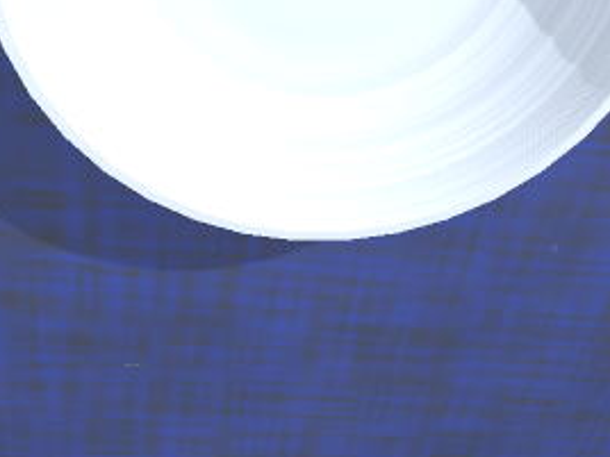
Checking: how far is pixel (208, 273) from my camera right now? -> 29.7cm
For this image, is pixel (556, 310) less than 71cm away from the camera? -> Yes
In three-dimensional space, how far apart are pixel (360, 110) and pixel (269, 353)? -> 10.5cm
